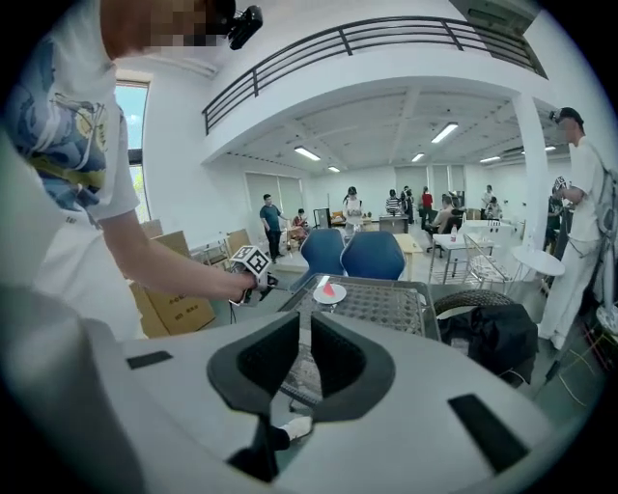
From the camera, how far is point (351, 120)? In m, please. Reply in plain English.
The depth is 2.21 metres.
How far from the camera would you say point (272, 234) is? In m, please. Reply in plain English.
Its depth is about 3.56 metres.
How far apart, point to point, are point (238, 206) and point (264, 150)? In m, please. Reply in plain English.
approx 1.55 metres
what is distance of point (219, 153) to the camera
In m, please. Reply in plain English.
About 2.29 metres.
Depth reading at point (264, 150)? In m, please. Reply in plain English.
It's roughly 3.17 metres from the lens.
